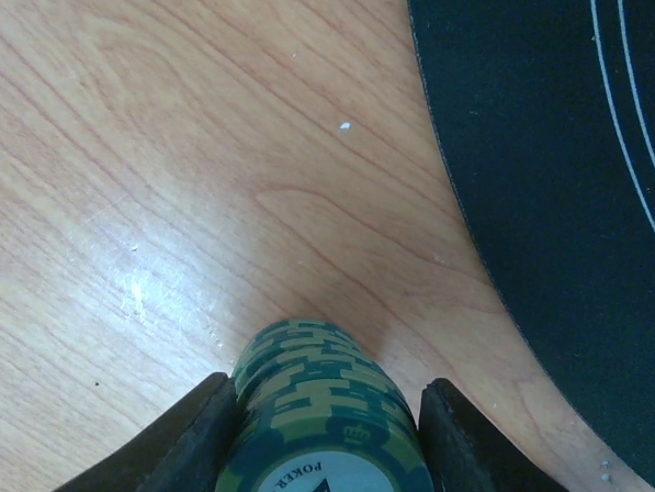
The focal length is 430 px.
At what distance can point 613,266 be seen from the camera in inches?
4.73

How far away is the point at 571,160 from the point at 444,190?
0.113ft

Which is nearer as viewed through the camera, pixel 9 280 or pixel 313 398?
pixel 313 398

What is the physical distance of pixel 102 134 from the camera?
0.370ft

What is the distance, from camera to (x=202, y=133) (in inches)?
4.46

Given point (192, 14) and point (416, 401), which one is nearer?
point (416, 401)

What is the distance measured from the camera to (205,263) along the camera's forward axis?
120 mm

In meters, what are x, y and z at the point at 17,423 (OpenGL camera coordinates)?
(-0.093, -0.053, -0.127)

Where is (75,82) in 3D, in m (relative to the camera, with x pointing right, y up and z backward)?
(-0.065, 0.042, -0.110)

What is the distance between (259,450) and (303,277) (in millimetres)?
57

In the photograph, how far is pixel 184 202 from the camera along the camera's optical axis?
116mm

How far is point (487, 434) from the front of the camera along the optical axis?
0.065 m

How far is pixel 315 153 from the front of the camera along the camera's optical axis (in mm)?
115

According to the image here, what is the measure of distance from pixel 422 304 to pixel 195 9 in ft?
0.324

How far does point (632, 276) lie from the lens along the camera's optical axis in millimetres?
121

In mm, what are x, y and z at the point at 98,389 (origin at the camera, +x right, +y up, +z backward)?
(-68, -42, -126)

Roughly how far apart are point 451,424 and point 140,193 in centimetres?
9.5

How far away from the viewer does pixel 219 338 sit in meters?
0.124

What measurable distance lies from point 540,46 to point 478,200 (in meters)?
0.042

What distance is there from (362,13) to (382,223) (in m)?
0.054

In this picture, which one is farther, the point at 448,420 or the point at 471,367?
the point at 471,367
